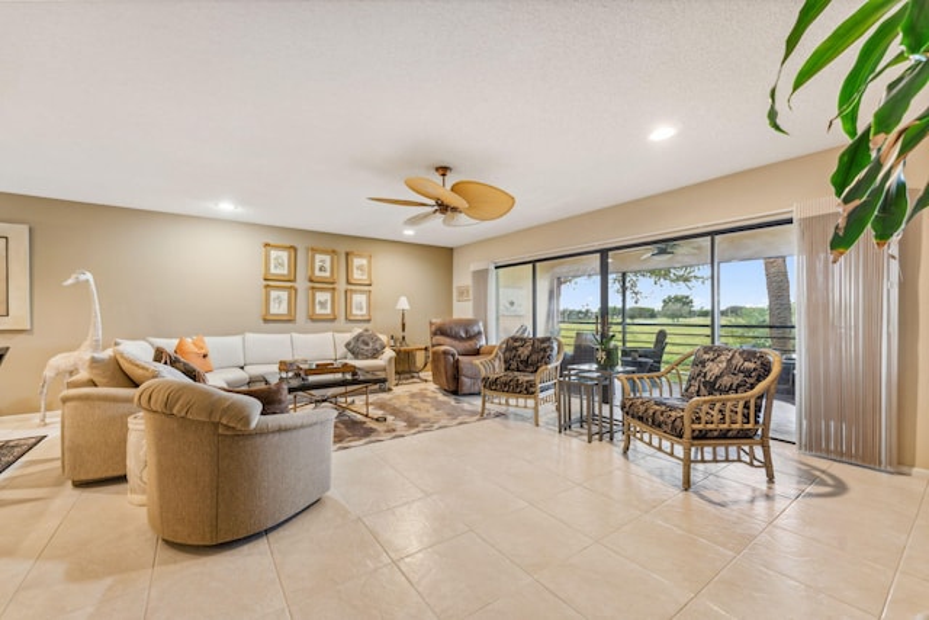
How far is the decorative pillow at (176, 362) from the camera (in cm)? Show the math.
Edges: (154, 352), (205, 378)
Physical size ≈ 41.4 cm
Size in pixels = √((205 - 154)² + (378 - 352)²) = 57 px
Focal length ≈ 370 px
Distance = focal length × physical size / size in pixels = 370 × 41.4 / 57 = 268.7 cm
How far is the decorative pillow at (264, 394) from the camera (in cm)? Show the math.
Edges: (220, 389), (283, 381)
Physical size ≈ 35.4 cm
Size in pixels = √((283 - 220)² + (389 - 381)²) = 64 px
Distance = focal length × physical size / size in pixels = 370 × 35.4 / 64 = 204.7 cm
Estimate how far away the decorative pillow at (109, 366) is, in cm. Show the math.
Edges: (105, 349), (130, 388)
Physical size ≈ 31.2 cm
Size in pixels = √((130 - 105)² + (388 - 349)²) = 46 px
Distance = focal length × physical size / size in pixels = 370 × 31.2 / 46 = 251.0 cm
